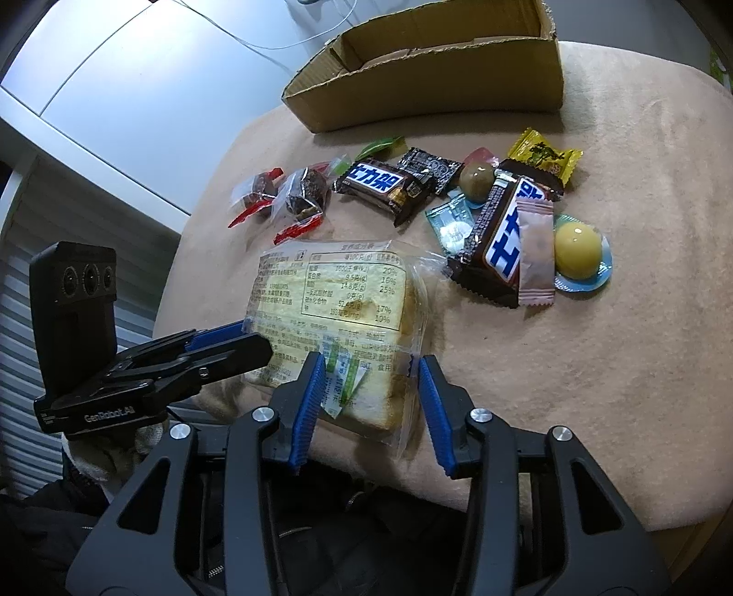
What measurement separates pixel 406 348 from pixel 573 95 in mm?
233

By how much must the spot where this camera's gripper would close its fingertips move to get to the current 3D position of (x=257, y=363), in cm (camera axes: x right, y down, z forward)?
(-5.9, 0.2, 0.7)

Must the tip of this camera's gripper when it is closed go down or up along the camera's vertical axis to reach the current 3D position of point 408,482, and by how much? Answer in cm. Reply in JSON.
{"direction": "down", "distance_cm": 6.0}

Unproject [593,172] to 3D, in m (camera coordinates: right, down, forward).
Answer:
(0.136, -0.071, 0.119)

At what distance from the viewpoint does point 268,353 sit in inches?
5.48

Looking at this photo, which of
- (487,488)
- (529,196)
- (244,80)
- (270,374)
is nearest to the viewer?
(487,488)

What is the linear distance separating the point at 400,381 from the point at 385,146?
0.573ft

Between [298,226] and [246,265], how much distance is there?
3.08 inches

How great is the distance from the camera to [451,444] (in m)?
0.067

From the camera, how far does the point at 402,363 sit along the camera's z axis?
11.2 cm

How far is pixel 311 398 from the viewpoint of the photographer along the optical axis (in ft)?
0.292

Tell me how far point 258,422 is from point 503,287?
0.366 ft

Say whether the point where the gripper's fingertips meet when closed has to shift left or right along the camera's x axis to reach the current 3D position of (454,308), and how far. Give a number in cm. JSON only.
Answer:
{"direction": "right", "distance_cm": 4.2}

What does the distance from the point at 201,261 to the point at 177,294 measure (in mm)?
70

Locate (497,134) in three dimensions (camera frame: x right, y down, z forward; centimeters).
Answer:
(9.1, -10.9, 16.3)

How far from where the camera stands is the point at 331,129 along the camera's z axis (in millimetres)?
259

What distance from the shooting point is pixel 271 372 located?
14.2 centimetres

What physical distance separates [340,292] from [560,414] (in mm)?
116

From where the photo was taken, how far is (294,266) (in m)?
0.147

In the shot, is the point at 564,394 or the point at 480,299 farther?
the point at 480,299

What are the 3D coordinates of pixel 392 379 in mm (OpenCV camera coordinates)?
(10, 36, 108)

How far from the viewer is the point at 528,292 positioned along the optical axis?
114 mm

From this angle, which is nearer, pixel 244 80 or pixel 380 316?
pixel 380 316

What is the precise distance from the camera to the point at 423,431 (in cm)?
12.4

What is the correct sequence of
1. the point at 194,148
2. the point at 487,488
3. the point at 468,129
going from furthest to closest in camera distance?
1. the point at 194,148
2. the point at 468,129
3. the point at 487,488

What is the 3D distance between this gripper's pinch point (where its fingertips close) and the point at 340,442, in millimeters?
54
